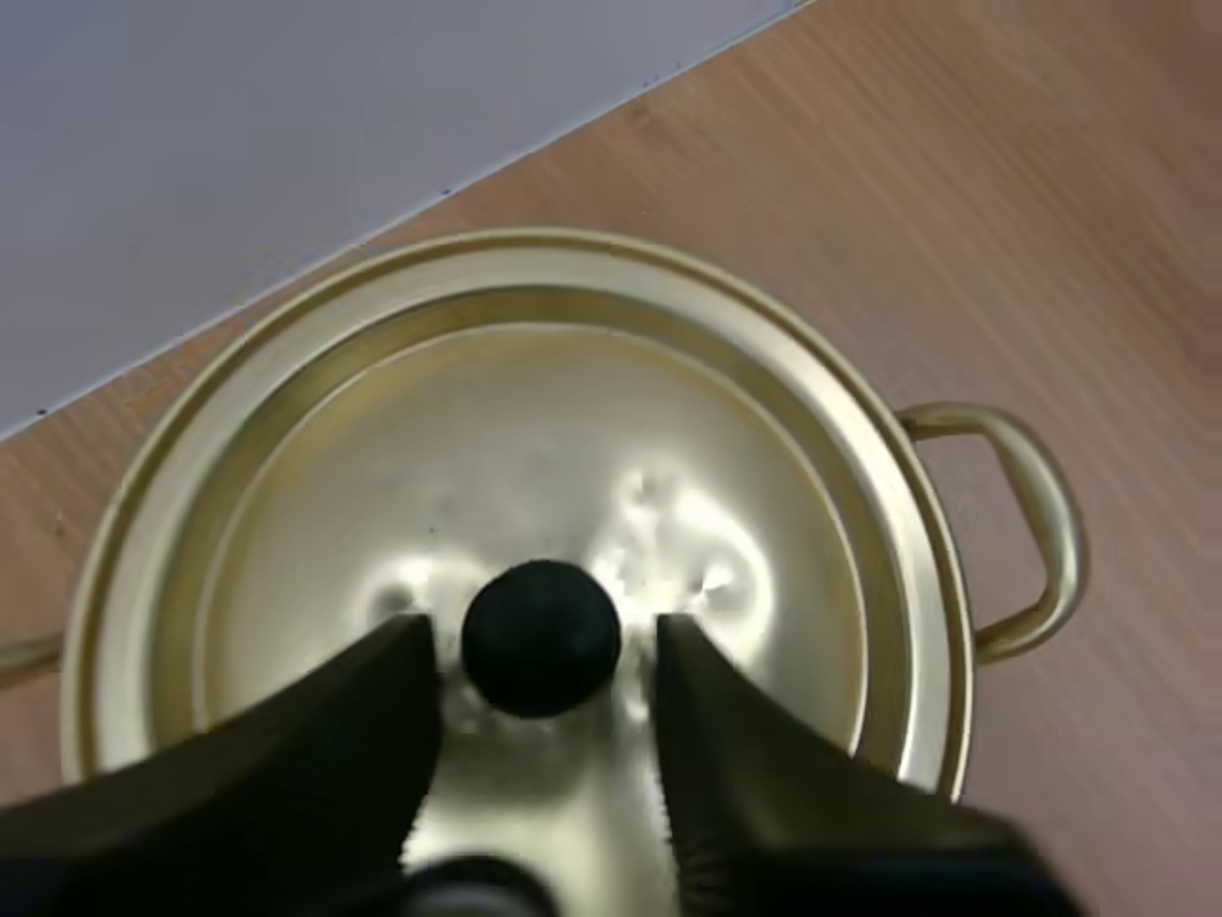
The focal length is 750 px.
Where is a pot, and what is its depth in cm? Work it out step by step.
Location: (472, 405)
Edge pixels: (140, 453), (972, 672)
Apparent size = sqrt((972 - 140)**2 + (672 - 453)**2) = 860 px
Real size ~ 16.5 cm
Depth = focal length * real size / apparent size = 750 * 16.5 / 860 = 14.4 cm
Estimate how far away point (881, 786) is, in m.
0.065
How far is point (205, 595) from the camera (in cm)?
14.1
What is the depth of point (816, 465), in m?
0.152
